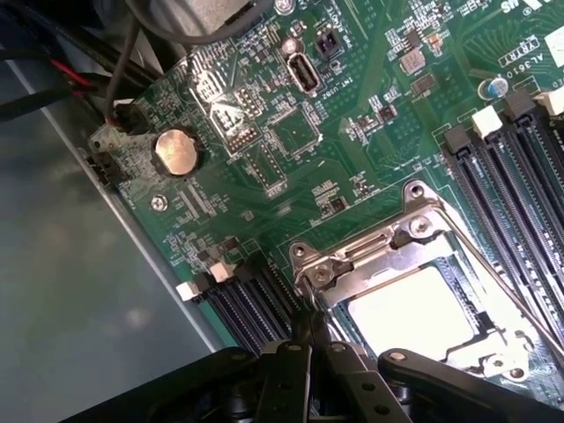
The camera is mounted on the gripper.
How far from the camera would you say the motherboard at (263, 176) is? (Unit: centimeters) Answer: 15.2 cm
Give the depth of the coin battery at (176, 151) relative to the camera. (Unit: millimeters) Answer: 151 mm
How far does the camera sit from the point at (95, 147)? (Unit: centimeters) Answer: 16.6 cm
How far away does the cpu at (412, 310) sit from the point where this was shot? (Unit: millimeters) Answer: 147 mm
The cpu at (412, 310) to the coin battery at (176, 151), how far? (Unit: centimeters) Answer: 12.2 cm
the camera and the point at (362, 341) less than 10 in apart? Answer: yes
